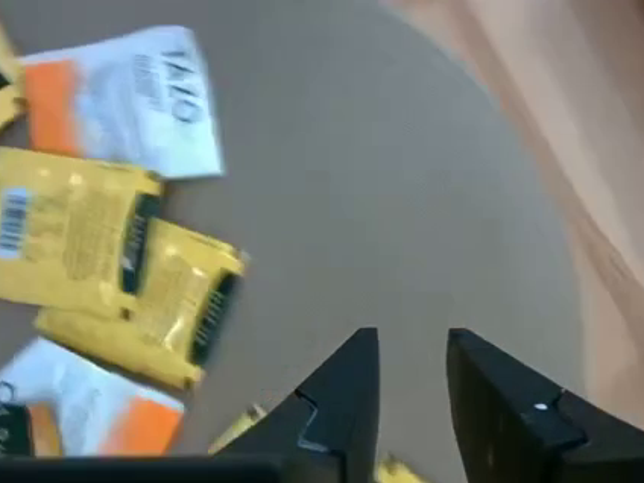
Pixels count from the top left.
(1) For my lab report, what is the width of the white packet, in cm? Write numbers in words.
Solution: eight centimetres
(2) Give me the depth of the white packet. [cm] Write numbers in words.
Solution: twenty-two centimetres
